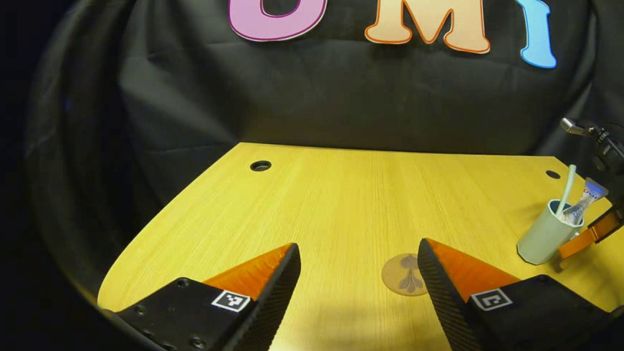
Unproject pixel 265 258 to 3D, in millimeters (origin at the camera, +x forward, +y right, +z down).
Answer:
(131, -30, 57)

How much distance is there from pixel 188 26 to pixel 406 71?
608mm

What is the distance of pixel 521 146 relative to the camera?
50.3cm

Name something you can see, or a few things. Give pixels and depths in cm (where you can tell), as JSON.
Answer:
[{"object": "round brown coaster", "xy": [404, 274], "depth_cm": 26.3}, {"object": "yellow wooden desk", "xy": [347, 200], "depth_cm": 42.4}, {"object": "toothbrush", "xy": [567, 189]}, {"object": "pale cup", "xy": [546, 235], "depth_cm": 18.2}]

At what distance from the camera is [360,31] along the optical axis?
1.382 feet

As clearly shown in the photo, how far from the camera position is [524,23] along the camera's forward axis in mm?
283

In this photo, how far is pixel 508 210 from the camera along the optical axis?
1.092 ft

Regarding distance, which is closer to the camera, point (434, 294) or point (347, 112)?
point (434, 294)

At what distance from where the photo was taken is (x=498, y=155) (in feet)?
1.76

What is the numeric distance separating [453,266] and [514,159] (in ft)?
2.24

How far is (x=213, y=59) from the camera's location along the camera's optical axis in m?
0.49

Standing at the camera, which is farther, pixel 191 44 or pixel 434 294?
pixel 191 44

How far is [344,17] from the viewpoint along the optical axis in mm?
403

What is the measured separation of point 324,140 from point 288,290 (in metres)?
0.52

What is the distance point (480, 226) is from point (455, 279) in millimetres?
310

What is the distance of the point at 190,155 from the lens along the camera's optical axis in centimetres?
64.7

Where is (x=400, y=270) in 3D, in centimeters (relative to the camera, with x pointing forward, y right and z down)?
(27.1, 11.1, 15.0)

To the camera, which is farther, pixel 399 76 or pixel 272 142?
pixel 272 142
